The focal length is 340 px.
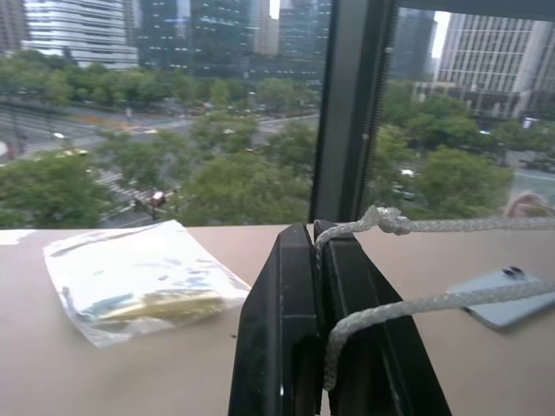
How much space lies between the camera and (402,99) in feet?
2.928

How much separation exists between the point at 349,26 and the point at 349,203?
460 millimetres

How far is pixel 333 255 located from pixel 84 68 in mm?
1079

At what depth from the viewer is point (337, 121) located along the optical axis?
95.4cm

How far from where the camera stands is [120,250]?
17.77 inches

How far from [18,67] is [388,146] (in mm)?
1012

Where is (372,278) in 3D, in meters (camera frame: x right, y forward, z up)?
(0.019, 0.069, -0.014)

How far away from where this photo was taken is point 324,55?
3.241 feet

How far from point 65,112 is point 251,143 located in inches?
21.26

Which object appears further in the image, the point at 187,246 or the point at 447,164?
the point at 447,164

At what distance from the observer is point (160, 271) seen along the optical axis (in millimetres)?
407

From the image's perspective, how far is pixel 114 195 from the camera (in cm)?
107.7

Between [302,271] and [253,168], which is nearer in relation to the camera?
[302,271]

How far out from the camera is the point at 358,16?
80.9 centimetres

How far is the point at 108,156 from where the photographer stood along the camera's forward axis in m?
1.027

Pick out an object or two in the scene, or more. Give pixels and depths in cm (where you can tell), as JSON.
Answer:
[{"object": "white cord", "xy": [407, 302]}, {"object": "blue phone", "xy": [506, 315], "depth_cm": 36.7}]

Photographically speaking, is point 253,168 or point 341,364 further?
point 253,168

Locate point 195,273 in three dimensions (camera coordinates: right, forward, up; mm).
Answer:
(-98, 407, -77)
